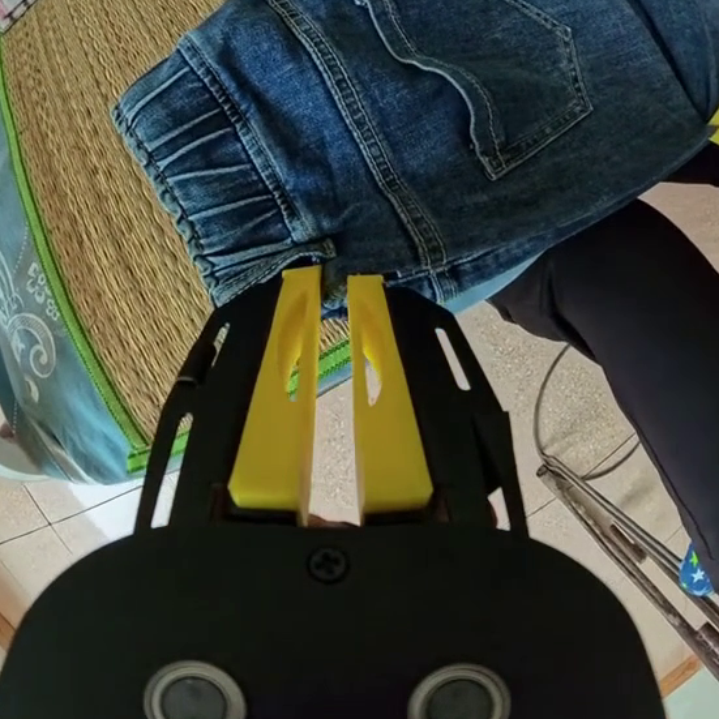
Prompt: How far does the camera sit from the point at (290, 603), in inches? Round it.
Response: About 2 inches.

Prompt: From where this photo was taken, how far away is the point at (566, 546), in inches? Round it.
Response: Depth: 45 inches.

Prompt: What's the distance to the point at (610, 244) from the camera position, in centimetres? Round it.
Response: I'd say 30 centimetres.

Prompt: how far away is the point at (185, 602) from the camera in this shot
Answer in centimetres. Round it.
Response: Close to 5 centimetres.

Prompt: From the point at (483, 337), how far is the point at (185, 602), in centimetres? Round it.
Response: Looks like 98 centimetres.

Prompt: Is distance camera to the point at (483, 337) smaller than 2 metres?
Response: Yep.

